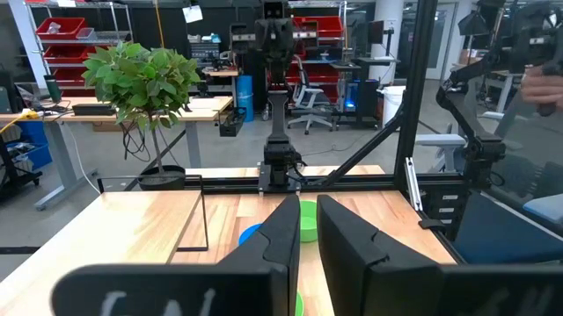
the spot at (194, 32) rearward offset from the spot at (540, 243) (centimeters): 383
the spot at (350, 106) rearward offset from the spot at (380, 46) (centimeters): 61
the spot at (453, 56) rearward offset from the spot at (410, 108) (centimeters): 384
